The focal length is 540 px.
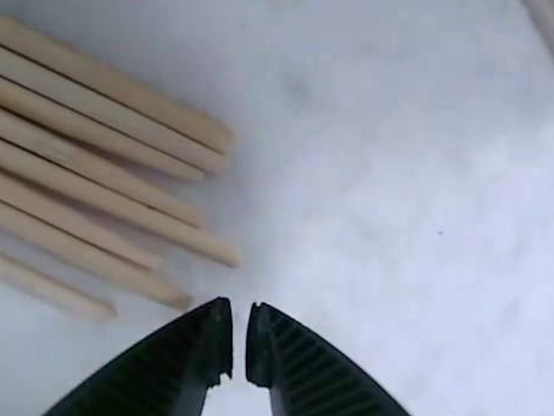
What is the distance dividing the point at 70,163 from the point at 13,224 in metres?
0.020

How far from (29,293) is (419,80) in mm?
111

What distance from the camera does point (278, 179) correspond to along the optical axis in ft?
0.448

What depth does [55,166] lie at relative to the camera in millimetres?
127

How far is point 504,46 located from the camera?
139 mm

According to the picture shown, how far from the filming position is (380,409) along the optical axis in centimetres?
9.3

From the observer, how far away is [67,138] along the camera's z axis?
127 millimetres

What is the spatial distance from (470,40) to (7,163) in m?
0.116

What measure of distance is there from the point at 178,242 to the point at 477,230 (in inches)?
3.10

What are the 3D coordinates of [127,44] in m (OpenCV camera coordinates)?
(-0.035, -0.038, 0.128)

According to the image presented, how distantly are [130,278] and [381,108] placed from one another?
3.00 inches

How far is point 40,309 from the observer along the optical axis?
134mm

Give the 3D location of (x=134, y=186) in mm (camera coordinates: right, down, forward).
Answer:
(-34, -5, 130)

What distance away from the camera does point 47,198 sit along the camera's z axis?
12.8 cm

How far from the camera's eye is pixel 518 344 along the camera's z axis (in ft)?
0.498

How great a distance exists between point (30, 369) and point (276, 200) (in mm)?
77

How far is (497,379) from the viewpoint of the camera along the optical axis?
15.2 centimetres

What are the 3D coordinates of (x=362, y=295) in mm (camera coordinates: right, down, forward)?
(23, 23, 144)
